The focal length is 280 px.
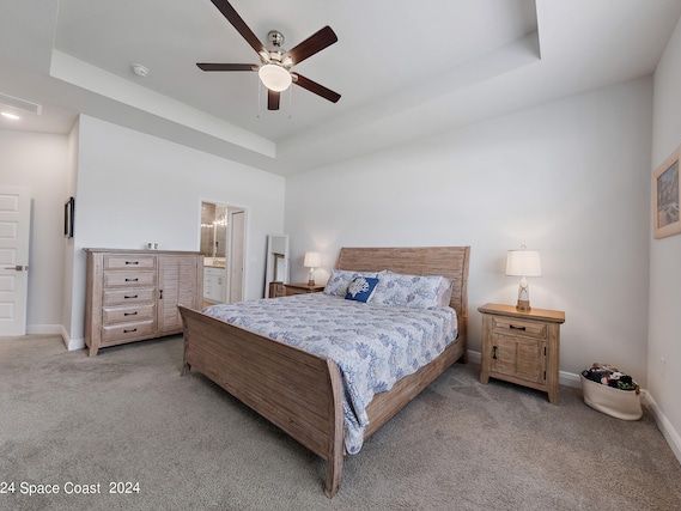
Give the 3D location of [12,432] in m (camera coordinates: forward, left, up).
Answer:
(1.94, 2.12, -1.15)

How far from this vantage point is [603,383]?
6.94 ft

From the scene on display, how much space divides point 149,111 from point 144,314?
2.45m

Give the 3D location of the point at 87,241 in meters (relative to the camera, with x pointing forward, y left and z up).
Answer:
(3.61, 3.07, 0.17)

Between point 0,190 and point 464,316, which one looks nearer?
point 464,316

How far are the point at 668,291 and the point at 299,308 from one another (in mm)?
2942

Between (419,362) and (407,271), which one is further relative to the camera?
(407,271)

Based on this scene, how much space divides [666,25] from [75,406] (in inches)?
202

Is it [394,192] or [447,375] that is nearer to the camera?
[447,375]

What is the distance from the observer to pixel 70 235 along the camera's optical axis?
3.74 meters

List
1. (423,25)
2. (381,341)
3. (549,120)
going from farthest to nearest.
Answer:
(549,120), (423,25), (381,341)

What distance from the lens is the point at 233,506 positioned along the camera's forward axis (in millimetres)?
1384

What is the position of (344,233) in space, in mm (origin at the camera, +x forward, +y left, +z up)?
(4667, -78, 355)

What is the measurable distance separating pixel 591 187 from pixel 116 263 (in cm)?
515

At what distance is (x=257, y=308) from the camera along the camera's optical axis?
9.21ft

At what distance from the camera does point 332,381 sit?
1401 mm

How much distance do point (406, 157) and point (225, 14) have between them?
2695 mm

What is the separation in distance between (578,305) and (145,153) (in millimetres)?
5537

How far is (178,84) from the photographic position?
3.27 meters

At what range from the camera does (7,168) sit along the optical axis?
4.15 metres

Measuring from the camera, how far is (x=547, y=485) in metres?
1.46

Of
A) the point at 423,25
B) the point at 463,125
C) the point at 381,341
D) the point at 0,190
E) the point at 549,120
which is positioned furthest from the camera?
the point at 0,190

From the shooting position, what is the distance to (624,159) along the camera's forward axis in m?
2.41
